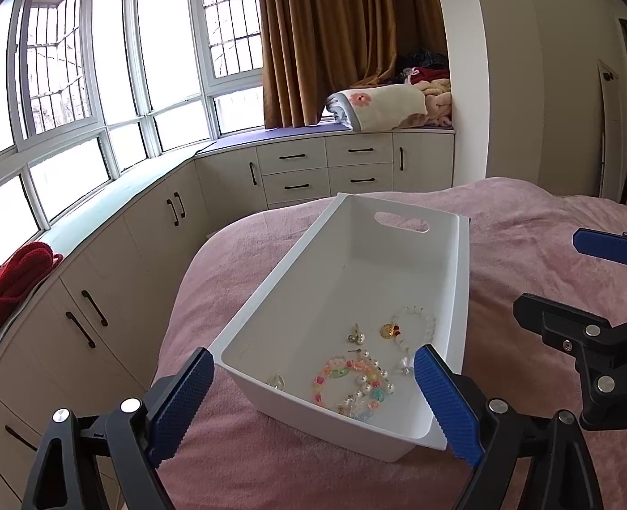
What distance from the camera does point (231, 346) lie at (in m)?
0.20

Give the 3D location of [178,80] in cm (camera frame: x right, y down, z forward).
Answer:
(-101.3, -134.8, 159.9)

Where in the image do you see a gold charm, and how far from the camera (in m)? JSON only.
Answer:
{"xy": [390, 330], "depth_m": 0.310}

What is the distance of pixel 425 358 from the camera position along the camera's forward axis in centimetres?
10.1

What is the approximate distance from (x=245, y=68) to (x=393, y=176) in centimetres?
136.7

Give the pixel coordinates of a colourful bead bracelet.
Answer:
[331, 371]

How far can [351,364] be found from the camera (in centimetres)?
27.8

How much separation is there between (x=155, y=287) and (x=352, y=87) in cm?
155.3

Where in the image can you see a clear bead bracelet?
(421, 320)

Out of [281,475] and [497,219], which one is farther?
[497,219]

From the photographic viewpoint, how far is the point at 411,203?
527 millimetres

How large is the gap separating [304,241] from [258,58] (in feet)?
6.57

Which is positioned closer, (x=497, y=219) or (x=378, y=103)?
(x=497, y=219)

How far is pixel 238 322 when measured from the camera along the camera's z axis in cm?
21.6

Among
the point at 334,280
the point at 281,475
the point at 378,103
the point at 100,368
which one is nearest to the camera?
the point at 281,475

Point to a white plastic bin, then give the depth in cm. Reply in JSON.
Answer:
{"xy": [398, 262], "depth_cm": 39.8}

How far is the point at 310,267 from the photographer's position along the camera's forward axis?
1.010 ft

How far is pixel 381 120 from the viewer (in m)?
1.23

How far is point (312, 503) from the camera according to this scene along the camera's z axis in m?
0.16

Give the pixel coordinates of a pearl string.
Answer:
[374,372]

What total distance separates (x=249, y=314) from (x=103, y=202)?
1110 millimetres

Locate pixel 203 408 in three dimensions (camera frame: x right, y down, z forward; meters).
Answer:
(-0.118, 0.161, 0.242)
